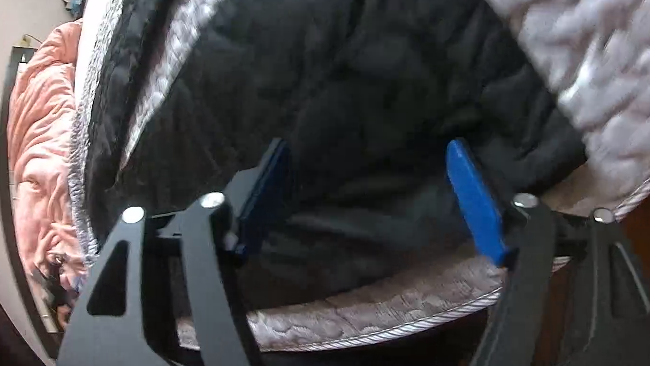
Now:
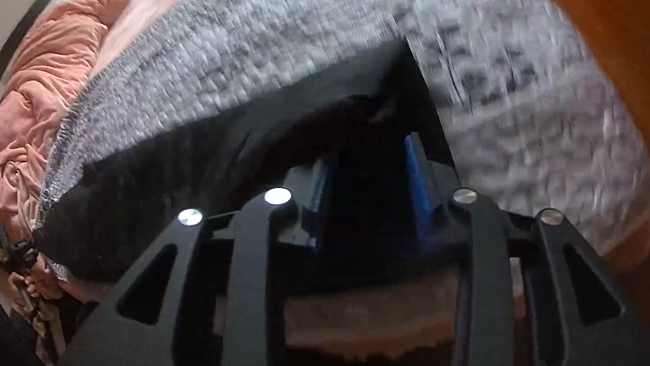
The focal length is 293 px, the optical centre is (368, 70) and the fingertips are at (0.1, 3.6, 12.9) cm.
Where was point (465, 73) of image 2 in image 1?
out of view
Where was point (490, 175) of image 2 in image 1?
[556, 6]
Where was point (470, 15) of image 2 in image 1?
out of view
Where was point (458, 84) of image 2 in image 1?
out of view
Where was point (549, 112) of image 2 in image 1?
out of view
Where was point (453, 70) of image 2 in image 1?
out of view
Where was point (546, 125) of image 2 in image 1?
out of view
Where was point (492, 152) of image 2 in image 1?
out of view
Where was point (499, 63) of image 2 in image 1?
out of view
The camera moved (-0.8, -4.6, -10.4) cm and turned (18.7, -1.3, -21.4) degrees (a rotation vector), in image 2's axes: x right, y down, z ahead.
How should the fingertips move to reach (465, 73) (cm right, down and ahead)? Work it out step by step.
In image 1: out of view, so can't triangulate
Depth ≈ 27.8 cm
Right of the camera ≈ 9.6 cm
Down from the camera ≈ 0.3 cm
From the fingertips = (right, down, depth) − fingertips = (9.6, 0.3, 27.8) − (0.1, 3.6, 12.9) = (9.5, -3.3, 14.9) cm
Between the fingers? no
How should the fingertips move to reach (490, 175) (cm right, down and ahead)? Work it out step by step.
In image 1: (556, 6)
Lens distortion: too large to triangulate
Depth ≈ 21.7 cm
Right of the camera ≈ 10.2 cm
Down from the camera ≈ 8.7 cm
From the fingertips = (right, down, depth) − fingertips = (10.2, 8.7, 21.7) − (0.1, 3.6, 12.9) = (10.1, 5.1, 8.8) cm
Between the fingers? no
